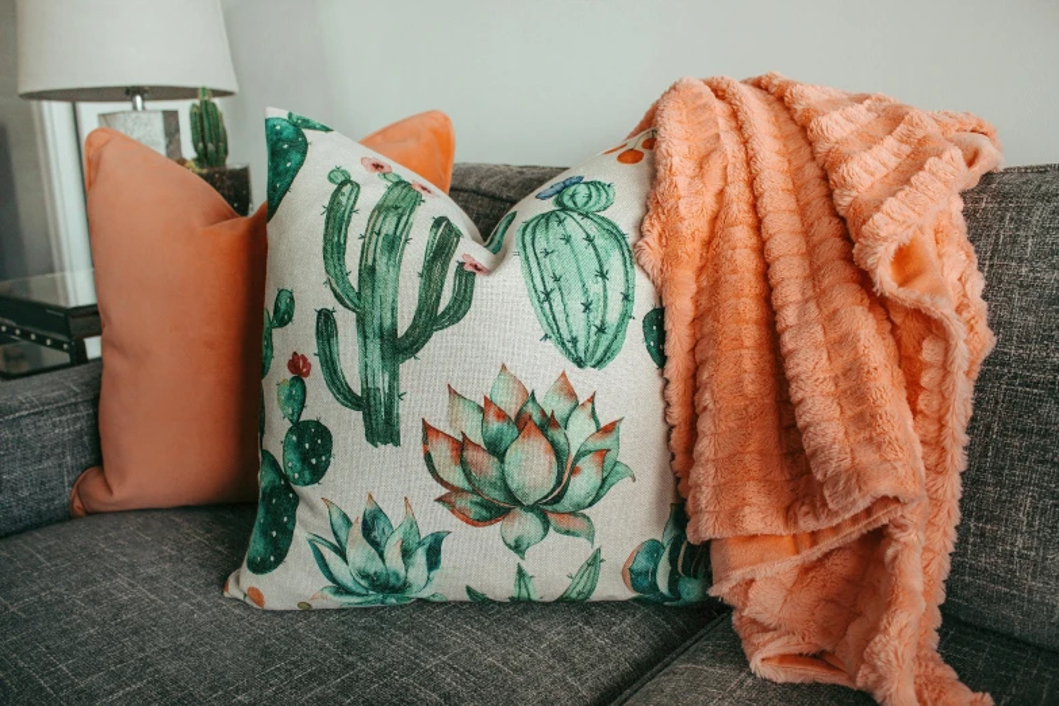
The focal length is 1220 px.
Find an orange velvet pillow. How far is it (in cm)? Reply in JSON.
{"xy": [188, 322], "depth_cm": 137.4}
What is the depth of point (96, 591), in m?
1.26
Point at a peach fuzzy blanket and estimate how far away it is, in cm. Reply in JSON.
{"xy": [824, 367], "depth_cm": 108.8}
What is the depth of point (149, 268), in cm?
137.4
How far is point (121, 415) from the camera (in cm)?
141.4
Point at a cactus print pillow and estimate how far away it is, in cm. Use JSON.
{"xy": [460, 391], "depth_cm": 115.7}
